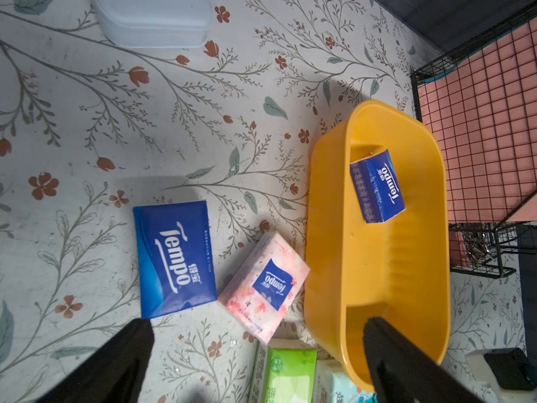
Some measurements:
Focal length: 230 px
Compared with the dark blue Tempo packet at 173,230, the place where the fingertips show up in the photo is lower.
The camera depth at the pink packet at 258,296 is 7.4 inches.
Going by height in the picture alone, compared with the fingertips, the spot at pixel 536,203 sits higher.
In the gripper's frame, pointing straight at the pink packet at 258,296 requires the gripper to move down.
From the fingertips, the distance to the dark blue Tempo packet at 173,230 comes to 3.7 inches.
